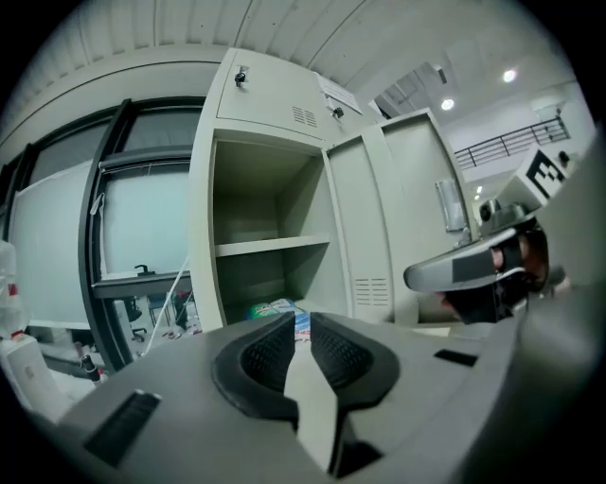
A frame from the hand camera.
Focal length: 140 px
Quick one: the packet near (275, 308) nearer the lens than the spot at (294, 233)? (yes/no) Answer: Yes
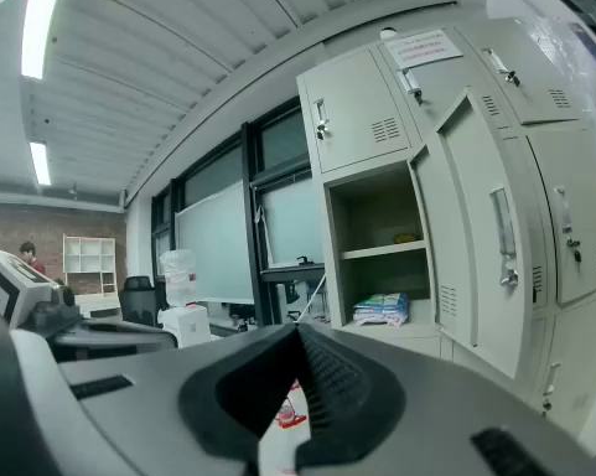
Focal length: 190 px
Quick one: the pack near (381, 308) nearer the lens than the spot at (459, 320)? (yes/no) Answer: No
